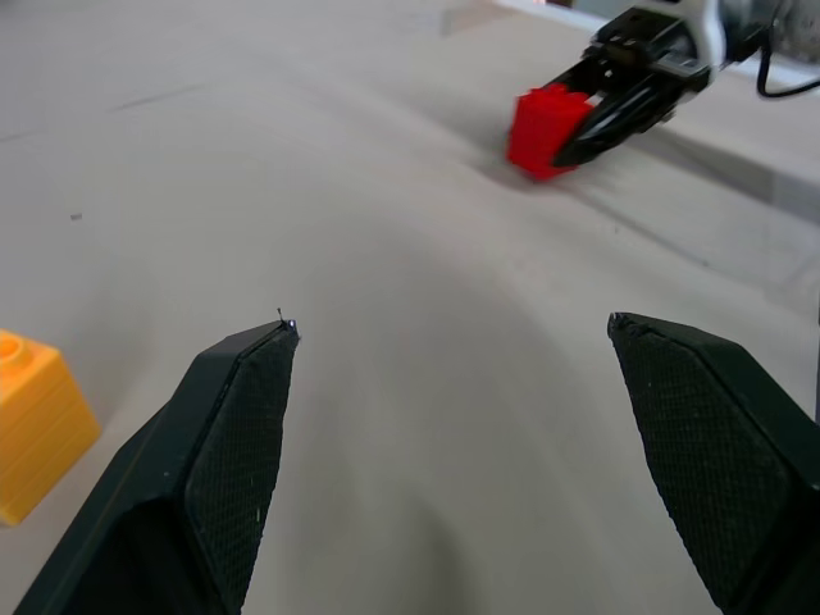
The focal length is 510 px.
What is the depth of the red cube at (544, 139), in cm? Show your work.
Physical span ≈ 5.2 cm
Edges: (533, 177), (560, 85)
Span in the image = √((560 − 533)² + (177 − 85)²) = 96 px
Distance from the camera = focal length × physical span / span in the image = 510 × 5.2 / 96 = 27.6 cm
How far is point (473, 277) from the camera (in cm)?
23.5
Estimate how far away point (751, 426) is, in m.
0.062
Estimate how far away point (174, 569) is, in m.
0.059
